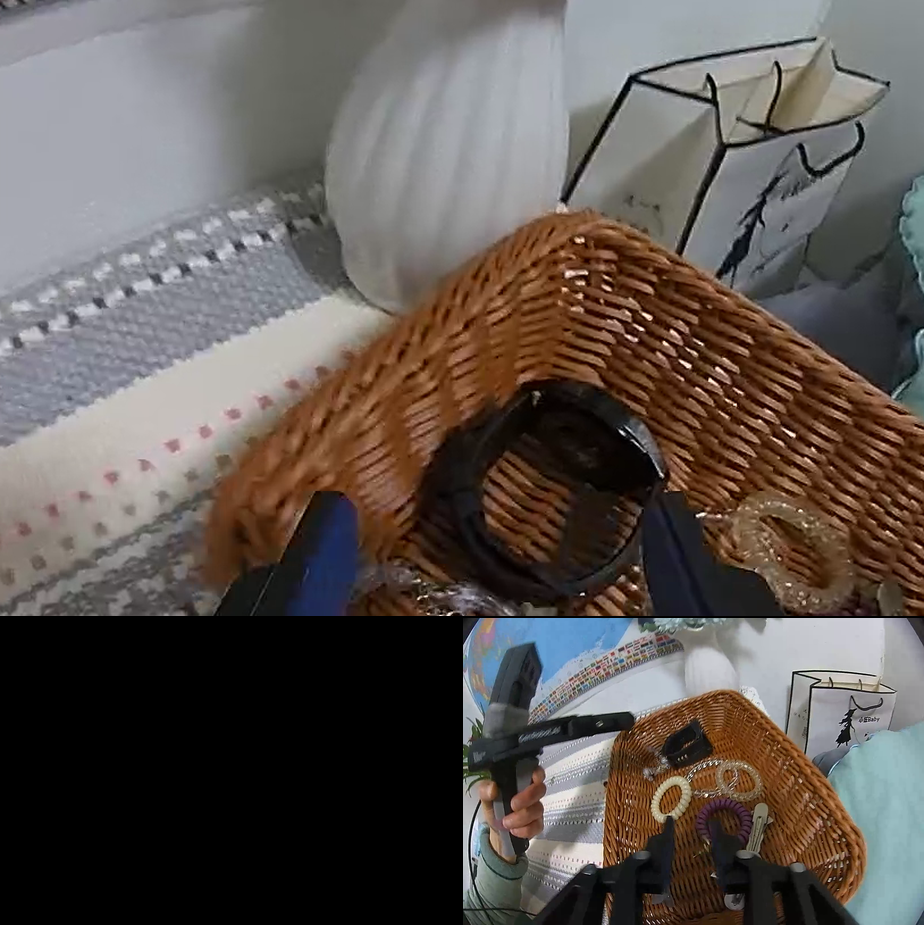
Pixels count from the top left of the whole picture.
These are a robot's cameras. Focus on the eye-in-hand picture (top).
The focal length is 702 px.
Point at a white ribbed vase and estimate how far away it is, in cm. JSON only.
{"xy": [454, 138], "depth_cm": 22.2}
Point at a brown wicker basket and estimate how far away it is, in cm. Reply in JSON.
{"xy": [749, 342], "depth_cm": 24.4}
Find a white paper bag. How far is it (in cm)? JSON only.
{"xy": [749, 160], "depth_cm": 41.3}
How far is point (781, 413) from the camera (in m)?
0.243
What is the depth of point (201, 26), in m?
0.234
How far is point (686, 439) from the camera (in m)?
0.260
